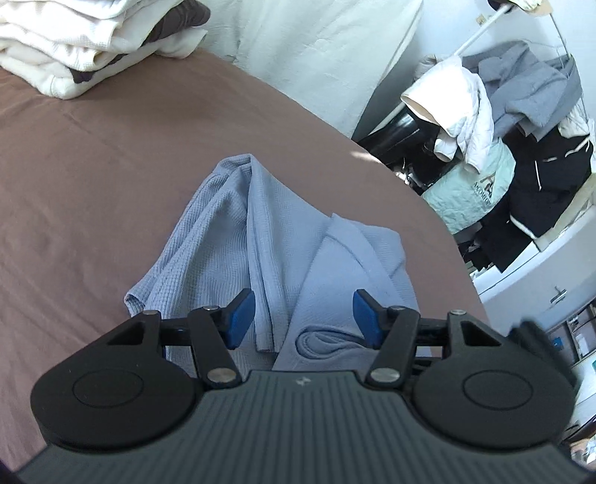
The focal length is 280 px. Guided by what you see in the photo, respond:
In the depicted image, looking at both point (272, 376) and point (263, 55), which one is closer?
point (272, 376)

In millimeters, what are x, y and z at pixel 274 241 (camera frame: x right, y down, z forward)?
(-26, 6, 258)

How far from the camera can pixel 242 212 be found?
263mm

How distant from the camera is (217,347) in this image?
0.242ft

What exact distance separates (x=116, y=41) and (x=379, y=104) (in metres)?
1.097

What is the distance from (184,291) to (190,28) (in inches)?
18.19

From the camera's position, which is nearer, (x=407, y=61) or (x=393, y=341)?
(x=393, y=341)

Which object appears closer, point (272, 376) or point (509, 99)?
point (272, 376)

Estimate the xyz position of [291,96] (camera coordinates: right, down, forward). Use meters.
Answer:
(-0.033, -0.422, 0.776)

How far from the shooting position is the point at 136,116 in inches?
10.05

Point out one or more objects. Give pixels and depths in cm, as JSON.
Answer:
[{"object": "brown bed", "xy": [92, 178], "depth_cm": 18.2}, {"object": "blue garment", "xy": [261, 238], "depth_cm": 24.9}]

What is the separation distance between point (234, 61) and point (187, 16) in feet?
1.224

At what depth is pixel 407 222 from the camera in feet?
1.914

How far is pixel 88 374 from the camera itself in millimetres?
49

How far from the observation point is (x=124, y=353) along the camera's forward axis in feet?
0.199

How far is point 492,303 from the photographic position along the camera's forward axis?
2.493 m

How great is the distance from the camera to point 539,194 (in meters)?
1.096

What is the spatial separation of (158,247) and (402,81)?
1.201 meters
